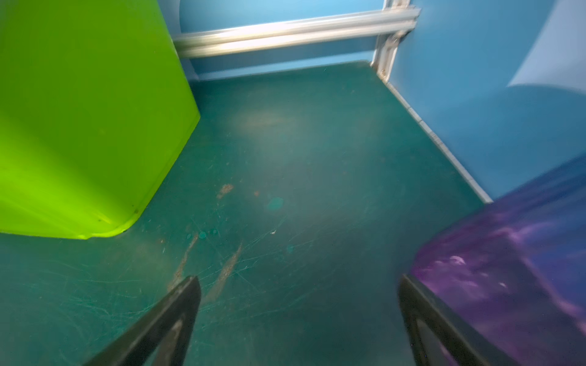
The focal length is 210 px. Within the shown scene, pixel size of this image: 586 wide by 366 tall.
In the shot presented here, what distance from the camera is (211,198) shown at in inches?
10.11

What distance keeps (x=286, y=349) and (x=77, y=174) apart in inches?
8.54

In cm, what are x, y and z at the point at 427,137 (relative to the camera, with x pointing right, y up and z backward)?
(19.5, 4.2, -30.3)

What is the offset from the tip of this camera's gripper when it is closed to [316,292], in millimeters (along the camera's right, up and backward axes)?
(21, -55, -92)

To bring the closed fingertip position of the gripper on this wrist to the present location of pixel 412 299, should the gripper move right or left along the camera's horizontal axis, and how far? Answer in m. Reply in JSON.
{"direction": "right", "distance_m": 0.050}

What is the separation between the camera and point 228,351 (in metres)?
0.16

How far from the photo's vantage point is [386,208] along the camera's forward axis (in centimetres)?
23.6

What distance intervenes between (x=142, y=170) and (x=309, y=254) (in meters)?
0.21

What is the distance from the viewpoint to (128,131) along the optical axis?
0.704 feet

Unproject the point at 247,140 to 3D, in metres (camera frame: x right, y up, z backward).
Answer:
(-0.075, 0.042, -0.322)

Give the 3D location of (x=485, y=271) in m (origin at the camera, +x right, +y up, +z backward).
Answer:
(0.095, -0.049, -0.103)

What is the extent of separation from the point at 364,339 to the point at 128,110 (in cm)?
29.5

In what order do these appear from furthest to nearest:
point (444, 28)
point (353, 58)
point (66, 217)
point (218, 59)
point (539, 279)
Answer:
point (353, 58), point (218, 59), point (444, 28), point (66, 217), point (539, 279)

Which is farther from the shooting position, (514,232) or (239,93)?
(239,93)

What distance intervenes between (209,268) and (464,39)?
1.425ft

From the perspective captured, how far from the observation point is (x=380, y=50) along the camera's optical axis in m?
0.45

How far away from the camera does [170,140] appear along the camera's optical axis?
287 mm

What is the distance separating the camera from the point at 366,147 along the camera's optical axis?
0.30 meters

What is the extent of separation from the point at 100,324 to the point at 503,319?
0.28m

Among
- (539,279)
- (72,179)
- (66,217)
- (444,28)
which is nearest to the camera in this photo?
(539,279)

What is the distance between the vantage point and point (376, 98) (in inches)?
14.80

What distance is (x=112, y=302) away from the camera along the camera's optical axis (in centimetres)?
18.9

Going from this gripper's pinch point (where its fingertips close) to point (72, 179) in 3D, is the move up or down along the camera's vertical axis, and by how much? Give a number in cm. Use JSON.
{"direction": "up", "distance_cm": 4.2}

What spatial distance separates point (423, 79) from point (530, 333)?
1.293 ft

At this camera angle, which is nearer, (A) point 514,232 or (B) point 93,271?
(A) point 514,232

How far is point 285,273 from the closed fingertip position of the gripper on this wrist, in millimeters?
113

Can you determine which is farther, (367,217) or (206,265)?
(367,217)
